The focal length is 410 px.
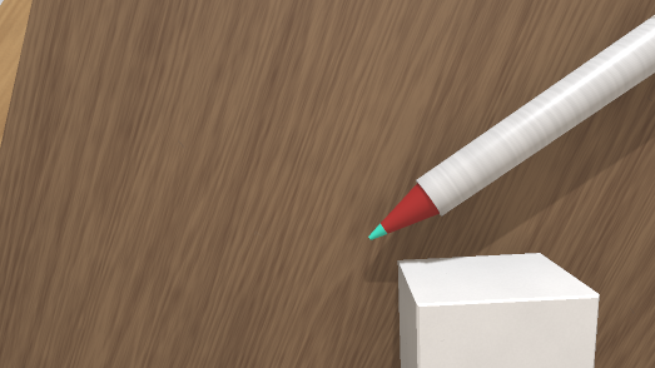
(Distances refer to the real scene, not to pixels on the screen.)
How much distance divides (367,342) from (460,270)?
0.055 meters

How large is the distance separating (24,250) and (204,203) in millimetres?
82

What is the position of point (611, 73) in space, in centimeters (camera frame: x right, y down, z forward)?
(10.0, -3.9, 14.2)

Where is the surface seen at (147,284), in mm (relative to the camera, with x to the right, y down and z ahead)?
(-79, 44, 177)

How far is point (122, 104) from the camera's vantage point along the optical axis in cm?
16.3

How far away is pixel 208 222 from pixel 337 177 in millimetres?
58

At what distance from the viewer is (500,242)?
0.172 meters

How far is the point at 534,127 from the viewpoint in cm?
14.6

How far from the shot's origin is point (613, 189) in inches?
6.57

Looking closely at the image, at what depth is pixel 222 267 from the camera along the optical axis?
175 mm

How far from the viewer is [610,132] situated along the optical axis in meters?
0.163

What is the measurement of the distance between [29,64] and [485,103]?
0.592 ft

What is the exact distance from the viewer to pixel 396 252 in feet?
0.568

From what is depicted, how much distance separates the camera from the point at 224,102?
0.163 metres
